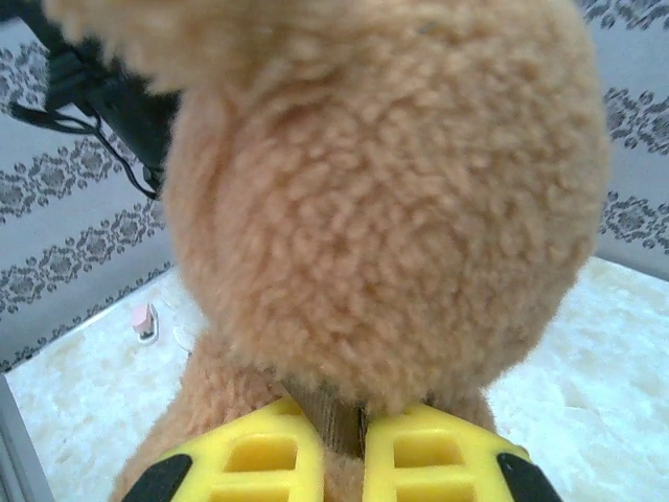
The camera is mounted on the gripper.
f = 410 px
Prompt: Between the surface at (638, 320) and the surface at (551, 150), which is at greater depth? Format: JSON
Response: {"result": "surface at (638, 320)"}

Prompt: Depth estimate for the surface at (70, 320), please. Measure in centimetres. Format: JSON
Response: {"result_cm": 71.0}

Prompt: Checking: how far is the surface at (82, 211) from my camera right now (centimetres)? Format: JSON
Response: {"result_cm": 66.2}

